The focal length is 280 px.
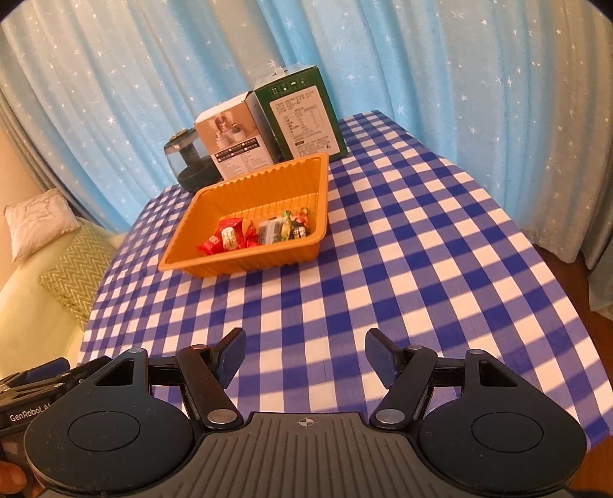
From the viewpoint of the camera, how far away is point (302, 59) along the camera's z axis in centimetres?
70.2

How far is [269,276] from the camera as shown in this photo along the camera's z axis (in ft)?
1.333

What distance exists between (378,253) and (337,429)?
1.080 feet

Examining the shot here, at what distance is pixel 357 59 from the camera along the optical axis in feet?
2.043

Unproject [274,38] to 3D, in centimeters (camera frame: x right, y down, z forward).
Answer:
(-8.8, -63.5, 61.3)

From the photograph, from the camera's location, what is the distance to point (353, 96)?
28.05 inches

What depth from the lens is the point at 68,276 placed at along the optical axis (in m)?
0.994

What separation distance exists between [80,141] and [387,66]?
52.23 inches

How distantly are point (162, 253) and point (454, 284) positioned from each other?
1.796ft

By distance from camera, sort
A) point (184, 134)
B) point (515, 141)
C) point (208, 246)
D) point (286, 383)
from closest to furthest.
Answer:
point (286, 383), point (208, 246), point (184, 134), point (515, 141)

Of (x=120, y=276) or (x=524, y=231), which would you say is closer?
(x=120, y=276)

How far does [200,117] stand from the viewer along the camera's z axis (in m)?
0.576

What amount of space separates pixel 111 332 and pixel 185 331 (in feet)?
0.694

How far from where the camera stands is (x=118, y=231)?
4.482 feet

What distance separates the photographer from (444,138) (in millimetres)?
776

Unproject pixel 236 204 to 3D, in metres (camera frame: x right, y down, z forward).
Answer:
(-0.136, -0.118, 0.538)

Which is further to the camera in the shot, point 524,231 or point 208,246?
point 524,231

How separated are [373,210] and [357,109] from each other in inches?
19.32

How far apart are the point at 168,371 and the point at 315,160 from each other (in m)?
0.439

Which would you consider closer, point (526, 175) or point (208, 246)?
point (208, 246)

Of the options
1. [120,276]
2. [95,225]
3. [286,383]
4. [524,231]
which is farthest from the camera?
[95,225]

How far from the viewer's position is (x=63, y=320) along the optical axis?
1.024 metres

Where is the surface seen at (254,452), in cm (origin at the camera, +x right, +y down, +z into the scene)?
(-1.0, 3.6, 4.6)
